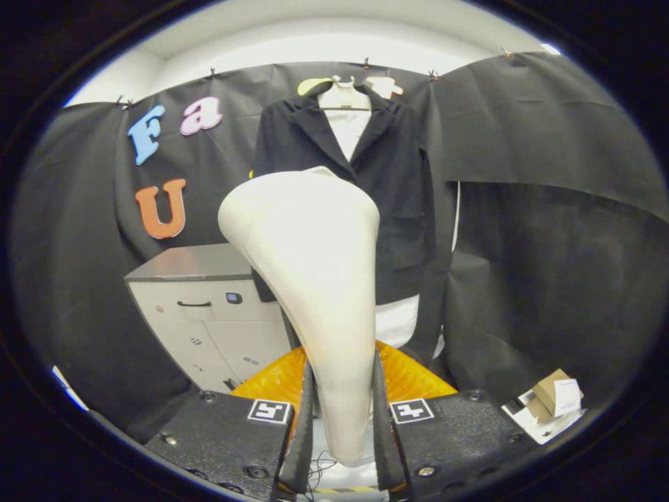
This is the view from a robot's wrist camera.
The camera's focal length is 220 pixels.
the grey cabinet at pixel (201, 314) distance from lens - 45cm
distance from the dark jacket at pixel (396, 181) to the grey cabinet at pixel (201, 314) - 56cm
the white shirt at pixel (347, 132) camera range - 42cm
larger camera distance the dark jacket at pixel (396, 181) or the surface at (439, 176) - the surface at (439, 176)
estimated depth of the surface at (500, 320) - 71cm
